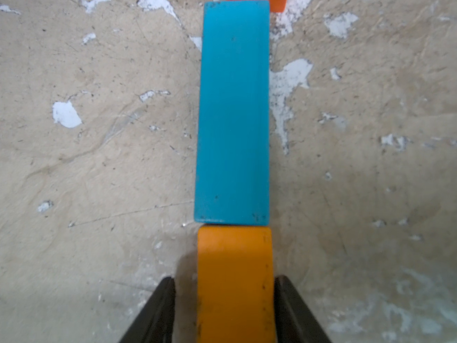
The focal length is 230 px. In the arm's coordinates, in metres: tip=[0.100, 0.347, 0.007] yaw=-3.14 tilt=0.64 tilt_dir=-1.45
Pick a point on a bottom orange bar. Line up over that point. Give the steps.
Bottom orange bar: at (235, 292)
Going straight down, the gripper lands at: (223, 291)
Offset right in the image ~ 0.005 m
Offset up in the image ~ 0.003 m
Image right, in the arm's axes = (cos(yaw), sin(yaw)) = (cos(-3.14), sin(-3.14)) = (-1.000, -0.002)
Image up, in the arm's axes = (-sin(yaw), cos(yaw)) = (0.002, -1.000)
Move = offset right * image right + offset up * image up = 0.005 * (-1.000, -0.002) + 0.003 * (0.002, -1.000) = (-0.005, -0.003) m
Goal = tip + move = (0.100, 0.347) + (-0.005, -0.003) = (0.095, 0.344) m
Length of the move = sqrt((-0.005)**2 + (-0.003)**2) = 0.006 m
Lined up to begin with (within 0.02 m)? 0.006 < 0.02, so yes
